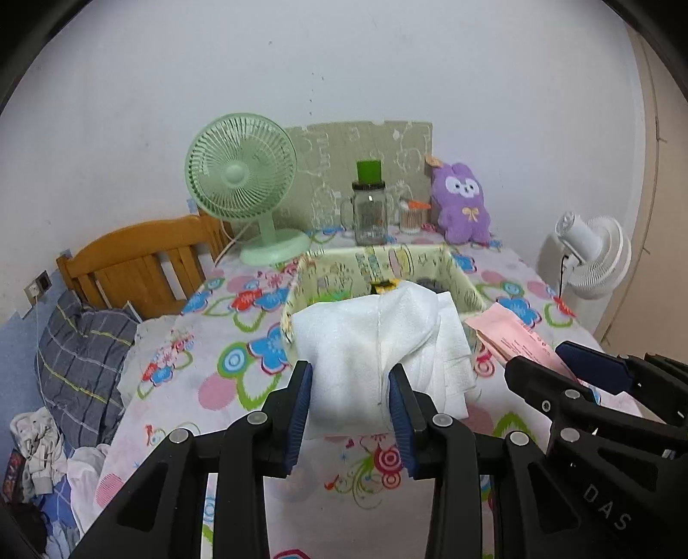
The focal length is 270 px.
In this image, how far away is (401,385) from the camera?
0.099m

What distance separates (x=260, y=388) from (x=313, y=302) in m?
0.125

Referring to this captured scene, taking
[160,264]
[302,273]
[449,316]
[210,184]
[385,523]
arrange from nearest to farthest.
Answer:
[449,316]
[385,523]
[302,273]
[210,184]
[160,264]

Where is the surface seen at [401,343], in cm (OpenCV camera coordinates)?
(2.5, 2.0, 11.9)

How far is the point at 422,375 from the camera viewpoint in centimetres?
11.9

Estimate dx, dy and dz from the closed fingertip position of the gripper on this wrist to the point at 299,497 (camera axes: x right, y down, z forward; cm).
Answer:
(-4.2, 13.8, 5.3)

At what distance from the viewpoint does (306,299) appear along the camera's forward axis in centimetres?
30.7

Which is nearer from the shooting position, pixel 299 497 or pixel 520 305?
pixel 299 497

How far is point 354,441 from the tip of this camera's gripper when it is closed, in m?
0.141

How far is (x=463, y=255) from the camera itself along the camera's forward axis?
20.31 inches

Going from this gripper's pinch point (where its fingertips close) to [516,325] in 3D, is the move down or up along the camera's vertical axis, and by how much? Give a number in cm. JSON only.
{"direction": "up", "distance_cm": 2.0}

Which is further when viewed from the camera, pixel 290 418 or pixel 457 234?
pixel 457 234

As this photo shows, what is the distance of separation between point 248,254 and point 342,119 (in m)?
0.394

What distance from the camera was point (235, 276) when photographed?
0.513 meters

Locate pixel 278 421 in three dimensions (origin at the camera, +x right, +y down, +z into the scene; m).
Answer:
(-0.022, 0.039, 0.077)

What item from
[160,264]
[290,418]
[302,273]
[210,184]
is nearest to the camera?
[290,418]

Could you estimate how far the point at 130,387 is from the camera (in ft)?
1.262

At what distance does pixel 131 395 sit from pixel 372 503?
1.620ft

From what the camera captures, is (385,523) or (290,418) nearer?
(290,418)

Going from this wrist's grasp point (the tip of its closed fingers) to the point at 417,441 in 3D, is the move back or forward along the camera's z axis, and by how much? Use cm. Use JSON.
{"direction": "back", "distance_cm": 6.0}

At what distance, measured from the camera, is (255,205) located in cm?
44.3

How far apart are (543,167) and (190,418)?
100.8cm

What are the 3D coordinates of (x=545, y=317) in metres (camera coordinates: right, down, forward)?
(0.319, 0.028, 0.336)

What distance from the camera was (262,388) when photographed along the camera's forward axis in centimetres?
28.8

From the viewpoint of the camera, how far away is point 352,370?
0.369ft

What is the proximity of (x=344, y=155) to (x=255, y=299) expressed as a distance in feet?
1.356

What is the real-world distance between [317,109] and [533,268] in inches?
33.54
